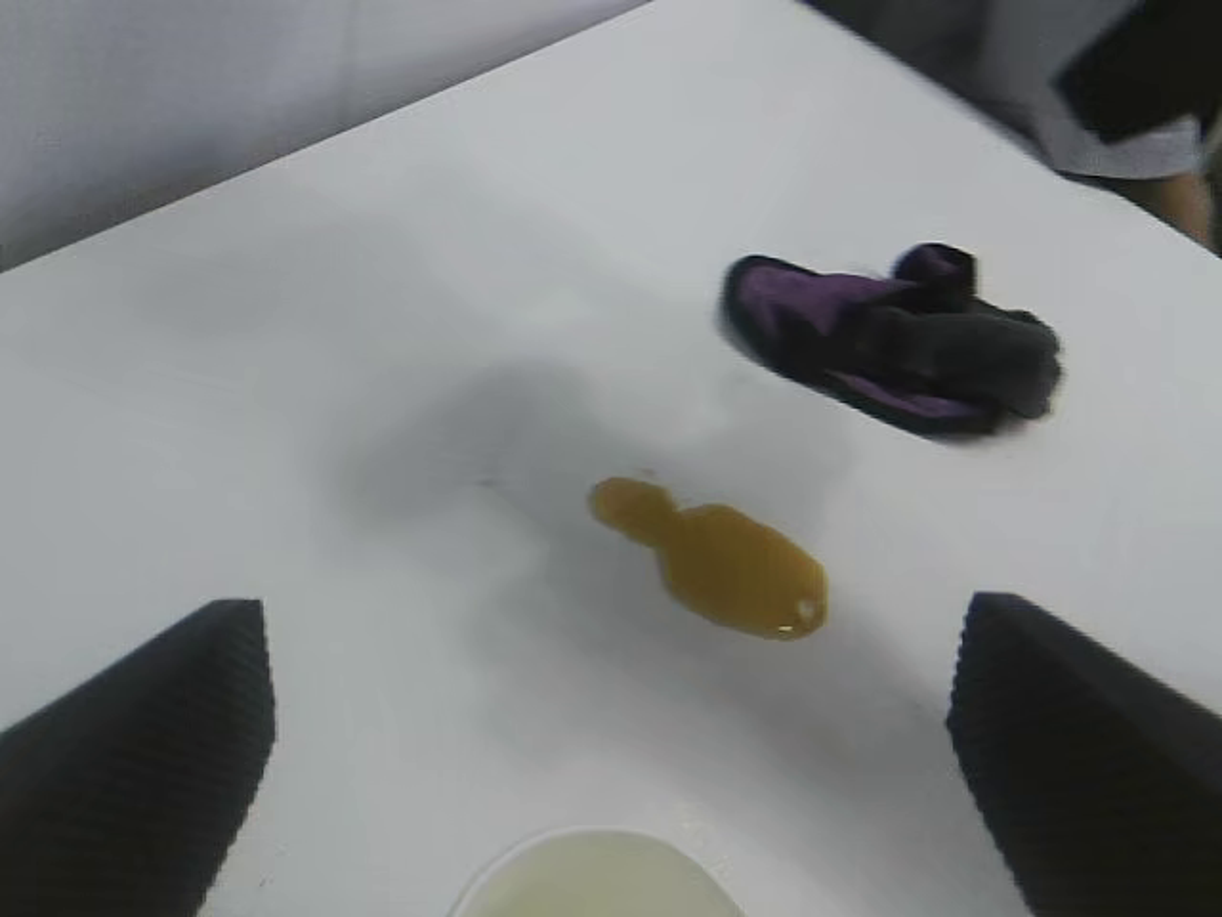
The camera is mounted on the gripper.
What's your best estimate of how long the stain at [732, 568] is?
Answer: I'd put the stain at [732, 568] at 9.3 centimetres.
